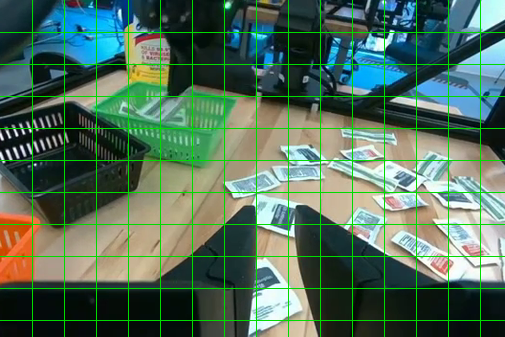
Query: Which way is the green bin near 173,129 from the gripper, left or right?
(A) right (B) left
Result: B
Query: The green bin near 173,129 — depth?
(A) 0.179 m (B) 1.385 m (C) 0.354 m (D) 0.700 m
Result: C
